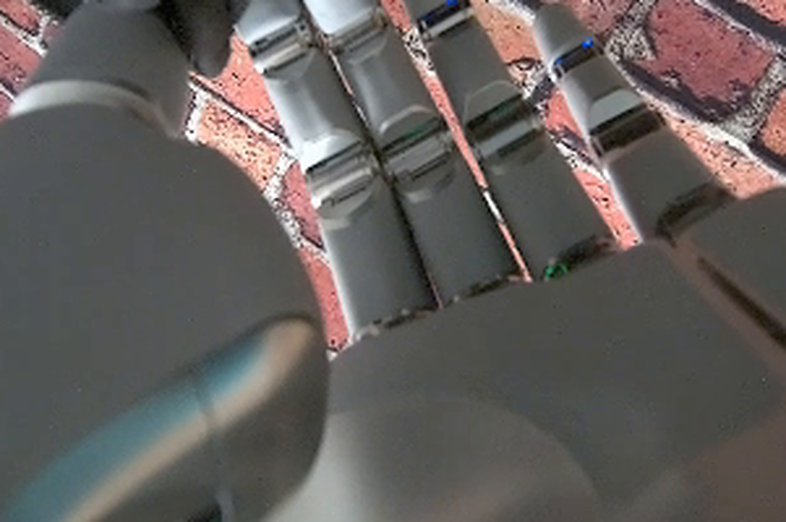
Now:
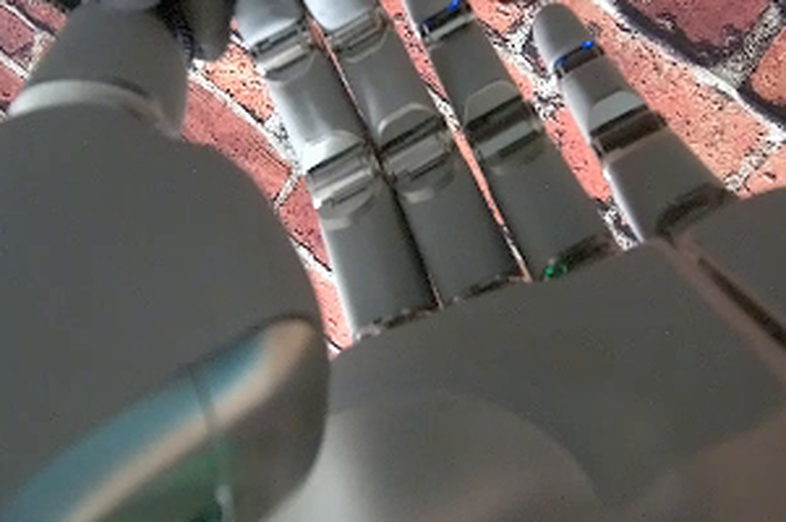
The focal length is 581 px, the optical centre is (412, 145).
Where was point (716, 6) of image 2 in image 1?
[720, 62]
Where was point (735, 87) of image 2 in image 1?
[745, 142]
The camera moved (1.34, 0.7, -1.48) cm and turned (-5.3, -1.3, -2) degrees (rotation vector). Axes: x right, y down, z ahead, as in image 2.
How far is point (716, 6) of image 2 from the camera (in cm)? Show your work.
Match in image 1: (720, 62)
Lens distortion: small, but non-square pixels can throw off triangulation
Depth by eye ≈ 41.6 cm
